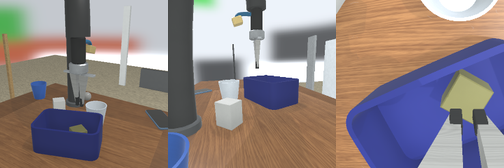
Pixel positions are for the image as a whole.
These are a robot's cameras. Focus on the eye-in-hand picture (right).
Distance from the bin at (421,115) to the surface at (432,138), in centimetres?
3.9
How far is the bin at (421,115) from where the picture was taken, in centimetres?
30.3
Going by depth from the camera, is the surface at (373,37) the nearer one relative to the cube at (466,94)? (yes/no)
No
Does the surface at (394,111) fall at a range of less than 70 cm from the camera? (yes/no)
Yes
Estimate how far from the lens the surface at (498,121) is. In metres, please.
0.288
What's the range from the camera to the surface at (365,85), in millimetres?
307
